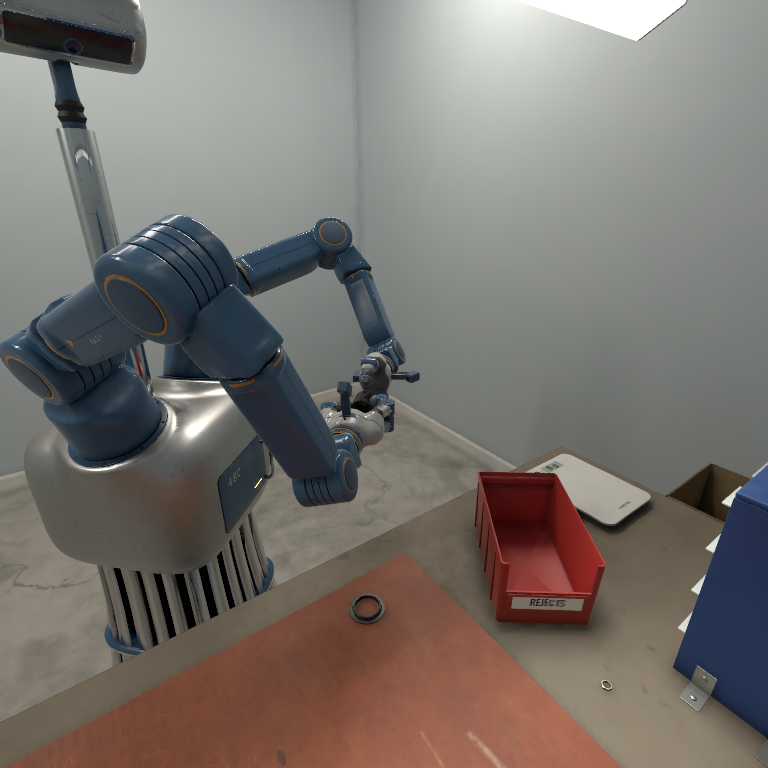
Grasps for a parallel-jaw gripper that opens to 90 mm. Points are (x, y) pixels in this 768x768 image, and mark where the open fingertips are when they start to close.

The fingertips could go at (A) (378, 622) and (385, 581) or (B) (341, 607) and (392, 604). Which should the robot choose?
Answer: B

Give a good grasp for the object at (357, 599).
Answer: [[346, 609], [388, 607]]

